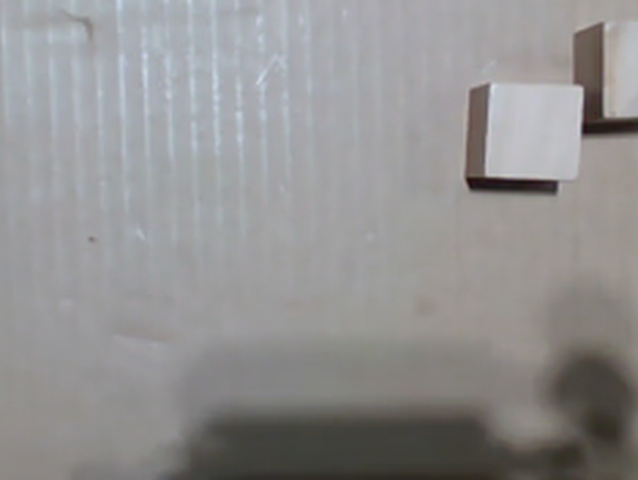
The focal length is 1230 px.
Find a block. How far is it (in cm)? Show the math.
Location: (524, 124)
Edges: (470, 130), (579, 134)
Apparent size = sqrt((579 - 470)^2 + (134 - 130)^2) = 109 px
True size: about 3.3 cm
Depth = focal length * true size / apparent size = 1230 * 3.3 / 109 = 37.2 cm
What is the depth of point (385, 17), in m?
0.42
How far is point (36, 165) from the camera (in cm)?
41.7
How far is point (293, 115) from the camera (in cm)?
41.7
